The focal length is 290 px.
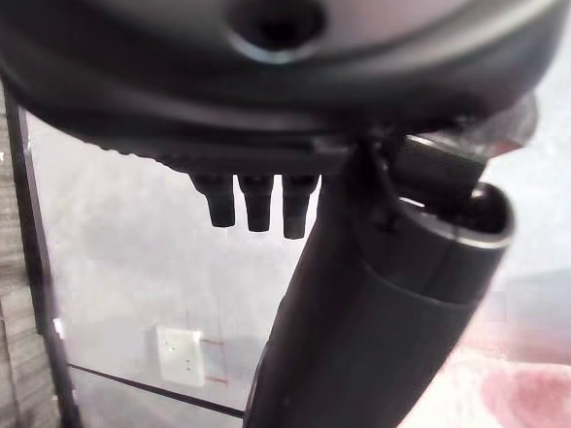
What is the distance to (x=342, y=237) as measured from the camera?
0.211ft

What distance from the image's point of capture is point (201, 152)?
0.065 meters

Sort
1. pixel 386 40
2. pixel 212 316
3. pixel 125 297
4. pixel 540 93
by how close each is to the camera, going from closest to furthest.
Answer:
pixel 386 40
pixel 540 93
pixel 212 316
pixel 125 297

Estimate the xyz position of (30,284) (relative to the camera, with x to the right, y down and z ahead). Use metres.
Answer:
(-0.556, 0.155, 0.642)

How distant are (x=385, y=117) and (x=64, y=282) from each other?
847mm

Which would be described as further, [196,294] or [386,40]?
[196,294]

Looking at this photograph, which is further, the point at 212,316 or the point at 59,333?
the point at 59,333

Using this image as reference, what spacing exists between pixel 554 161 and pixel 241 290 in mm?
389

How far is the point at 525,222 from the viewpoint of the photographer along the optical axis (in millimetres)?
265

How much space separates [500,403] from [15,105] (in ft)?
3.018

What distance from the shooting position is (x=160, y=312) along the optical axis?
539 millimetres

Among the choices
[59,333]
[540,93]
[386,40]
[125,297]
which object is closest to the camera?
[386,40]

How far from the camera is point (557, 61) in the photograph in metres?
0.242

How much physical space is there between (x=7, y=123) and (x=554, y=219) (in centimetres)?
90.5

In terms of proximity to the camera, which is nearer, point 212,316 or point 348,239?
point 348,239

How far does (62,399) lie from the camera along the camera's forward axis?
69.2cm

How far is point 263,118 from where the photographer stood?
0.055 metres

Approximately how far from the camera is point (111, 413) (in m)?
0.700

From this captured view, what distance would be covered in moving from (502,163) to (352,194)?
280mm

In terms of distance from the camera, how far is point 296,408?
7.8 cm

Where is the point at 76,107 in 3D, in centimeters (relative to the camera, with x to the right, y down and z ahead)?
(-4.0, -2.0, 5.7)

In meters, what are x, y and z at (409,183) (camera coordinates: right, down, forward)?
(0.025, -0.006, 0.059)

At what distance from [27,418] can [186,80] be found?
36.75 inches
